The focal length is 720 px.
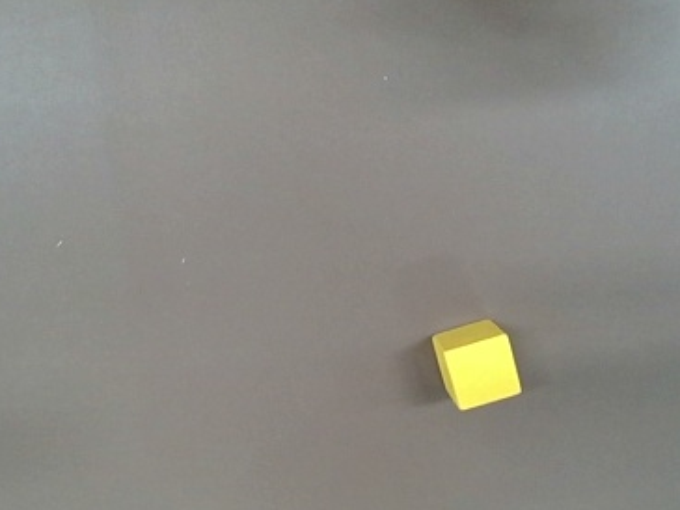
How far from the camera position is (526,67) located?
564 millimetres

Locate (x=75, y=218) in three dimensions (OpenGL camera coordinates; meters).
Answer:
(-0.210, 0.029, -0.559)

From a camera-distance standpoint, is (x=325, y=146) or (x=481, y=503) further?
(x=481, y=503)

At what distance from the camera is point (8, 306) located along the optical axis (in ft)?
1.86

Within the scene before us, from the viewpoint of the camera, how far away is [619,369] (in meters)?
0.61

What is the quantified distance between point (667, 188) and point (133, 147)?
42.0 centimetres

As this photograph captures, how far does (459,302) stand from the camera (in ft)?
1.94

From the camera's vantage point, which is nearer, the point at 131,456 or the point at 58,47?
the point at 58,47

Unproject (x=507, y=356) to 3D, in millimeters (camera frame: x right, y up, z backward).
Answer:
(125, -77, -551)

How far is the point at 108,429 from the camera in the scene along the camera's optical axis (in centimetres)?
58.9

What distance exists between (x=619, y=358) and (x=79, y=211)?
45.5 centimetres

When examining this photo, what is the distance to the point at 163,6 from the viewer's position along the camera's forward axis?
0.54 meters

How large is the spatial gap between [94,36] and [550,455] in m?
0.50

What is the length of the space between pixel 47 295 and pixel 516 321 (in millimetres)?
382

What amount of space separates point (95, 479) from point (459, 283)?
0.35 m

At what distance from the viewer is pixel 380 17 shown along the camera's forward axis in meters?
0.55

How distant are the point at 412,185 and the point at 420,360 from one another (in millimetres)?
143

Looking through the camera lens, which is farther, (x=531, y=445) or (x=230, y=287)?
(x=531, y=445)

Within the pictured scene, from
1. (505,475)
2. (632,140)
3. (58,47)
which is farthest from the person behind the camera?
(505,475)

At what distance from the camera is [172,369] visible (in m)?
0.58

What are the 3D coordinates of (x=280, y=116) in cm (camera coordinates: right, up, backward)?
(-4.7, 10.6, -55.7)

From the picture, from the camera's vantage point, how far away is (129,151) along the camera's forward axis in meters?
0.55

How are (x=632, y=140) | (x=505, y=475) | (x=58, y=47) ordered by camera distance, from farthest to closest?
(x=505, y=475), (x=632, y=140), (x=58, y=47)
